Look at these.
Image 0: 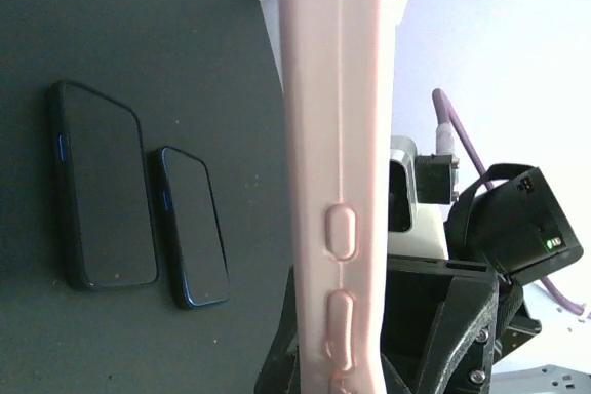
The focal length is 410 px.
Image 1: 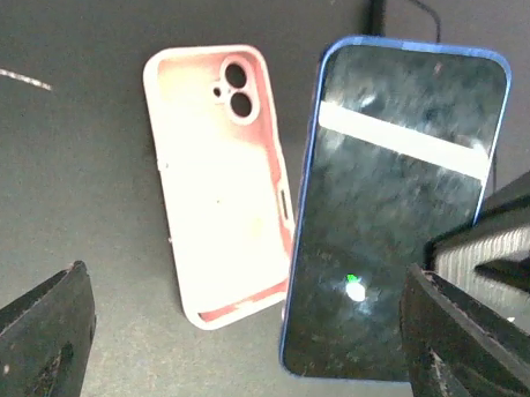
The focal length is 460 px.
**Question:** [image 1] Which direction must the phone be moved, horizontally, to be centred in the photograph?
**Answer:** left

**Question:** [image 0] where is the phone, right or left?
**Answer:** left

